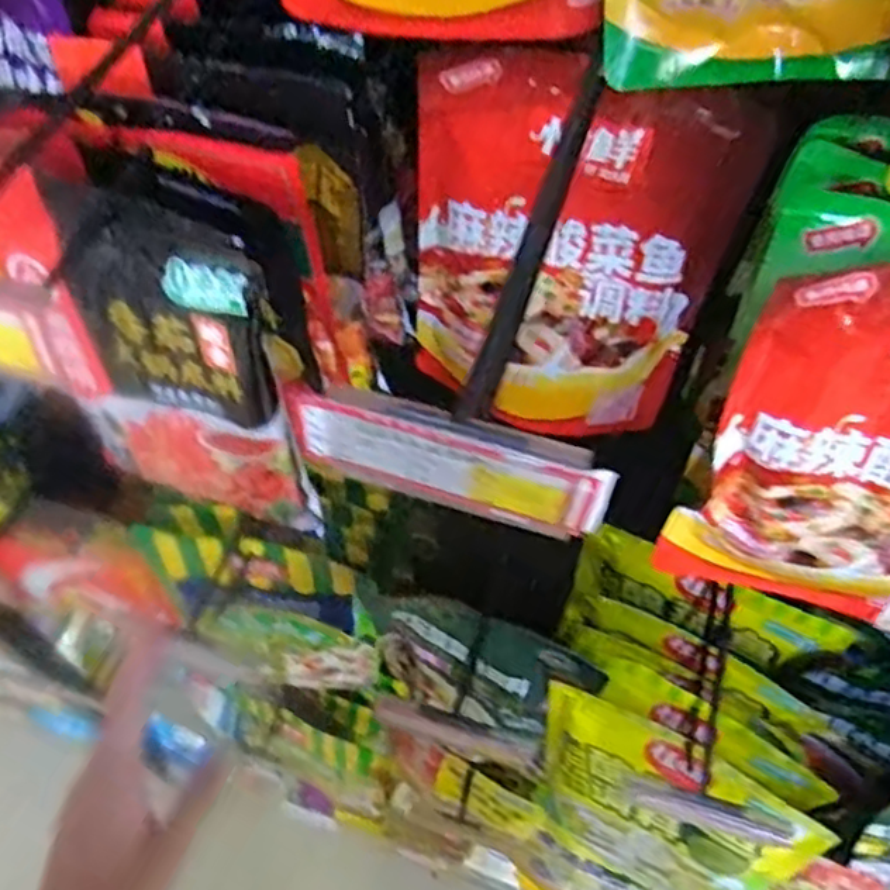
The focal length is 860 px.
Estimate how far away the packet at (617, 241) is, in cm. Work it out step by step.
Edges: (573, 52), (573, 438)
True span ≈ 22.6 cm
Span in pixels = 438 − 52 = 386 px
Depth = focal length × true span / span in pixels = 860 × 22.6 / 386 = 50.4 cm
